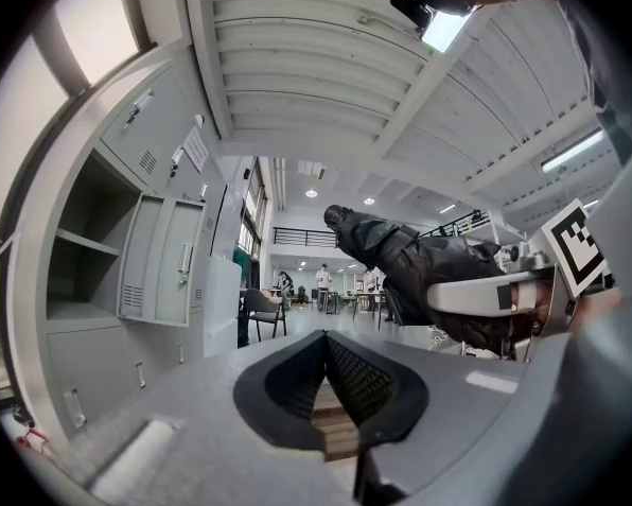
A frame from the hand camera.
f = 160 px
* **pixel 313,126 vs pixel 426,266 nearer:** pixel 426,266
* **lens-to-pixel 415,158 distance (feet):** 6
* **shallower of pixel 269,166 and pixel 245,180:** pixel 245,180
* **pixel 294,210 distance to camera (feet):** 19
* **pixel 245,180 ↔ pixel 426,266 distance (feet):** 11
